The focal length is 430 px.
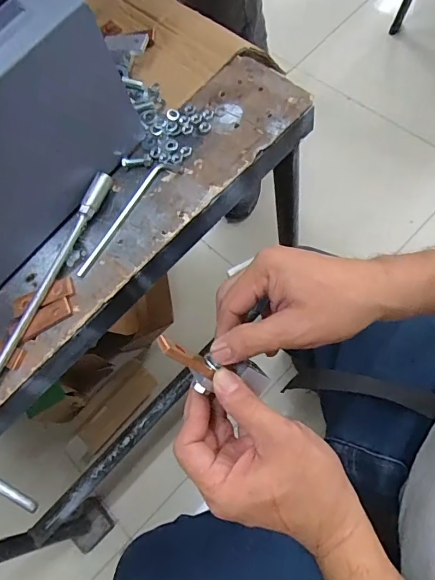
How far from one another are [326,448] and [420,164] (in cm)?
106.3

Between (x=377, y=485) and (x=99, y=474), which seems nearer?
(x=377, y=485)

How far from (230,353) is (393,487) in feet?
0.757

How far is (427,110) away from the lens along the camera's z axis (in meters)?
1.243

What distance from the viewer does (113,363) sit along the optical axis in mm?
1014

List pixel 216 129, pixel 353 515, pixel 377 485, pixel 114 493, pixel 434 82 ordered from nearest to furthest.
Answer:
pixel 353 515 < pixel 377 485 < pixel 216 129 < pixel 114 493 < pixel 434 82

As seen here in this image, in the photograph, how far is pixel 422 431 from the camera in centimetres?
41.6

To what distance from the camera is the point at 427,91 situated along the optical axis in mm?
1237

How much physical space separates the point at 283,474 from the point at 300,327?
0.294 feet

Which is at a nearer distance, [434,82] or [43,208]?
[43,208]

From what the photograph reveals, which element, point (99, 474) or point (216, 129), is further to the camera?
point (99, 474)

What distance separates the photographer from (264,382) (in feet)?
1.034

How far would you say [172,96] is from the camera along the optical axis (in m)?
0.472

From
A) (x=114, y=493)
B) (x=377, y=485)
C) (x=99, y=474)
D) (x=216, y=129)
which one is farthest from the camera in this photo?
(x=114, y=493)

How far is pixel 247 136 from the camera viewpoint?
437mm

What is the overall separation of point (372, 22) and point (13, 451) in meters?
1.435

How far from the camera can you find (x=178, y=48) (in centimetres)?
48.7

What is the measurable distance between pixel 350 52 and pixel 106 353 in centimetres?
107.0

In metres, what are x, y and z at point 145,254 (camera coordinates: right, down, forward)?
(-0.067, -0.033, 0.405)

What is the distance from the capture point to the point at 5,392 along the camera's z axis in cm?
37.9

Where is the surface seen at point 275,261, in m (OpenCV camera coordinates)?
(0.039, -0.019, 0.288)

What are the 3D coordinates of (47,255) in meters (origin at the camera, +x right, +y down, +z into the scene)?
(-0.168, -0.034, 0.430)

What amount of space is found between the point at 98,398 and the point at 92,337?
2.128 ft
